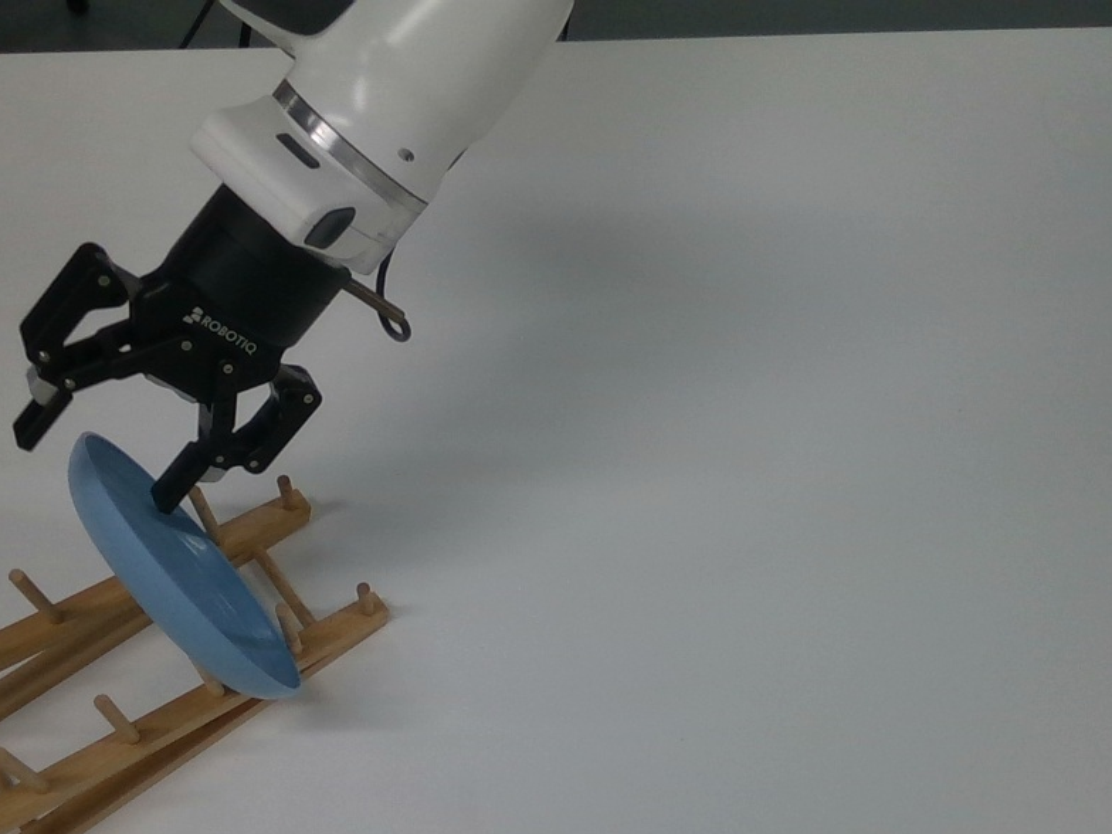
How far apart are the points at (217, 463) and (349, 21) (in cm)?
23.4
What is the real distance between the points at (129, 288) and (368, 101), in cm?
14.5
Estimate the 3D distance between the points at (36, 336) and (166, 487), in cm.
11.5
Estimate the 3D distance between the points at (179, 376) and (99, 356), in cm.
4.0
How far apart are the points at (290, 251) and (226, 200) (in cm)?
4.0
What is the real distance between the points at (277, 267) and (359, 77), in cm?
9.4
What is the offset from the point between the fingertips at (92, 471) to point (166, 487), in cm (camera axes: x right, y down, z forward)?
3.2, 0.8, 2.2
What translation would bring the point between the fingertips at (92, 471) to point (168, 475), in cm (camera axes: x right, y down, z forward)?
3.1, 0.1, 2.6
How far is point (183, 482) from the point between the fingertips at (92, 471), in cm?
4.6
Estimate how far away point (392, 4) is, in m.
0.56
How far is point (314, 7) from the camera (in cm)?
56.2
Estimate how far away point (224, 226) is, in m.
0.59
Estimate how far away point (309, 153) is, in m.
0.55
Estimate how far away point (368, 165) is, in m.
0.57
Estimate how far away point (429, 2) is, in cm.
55.1
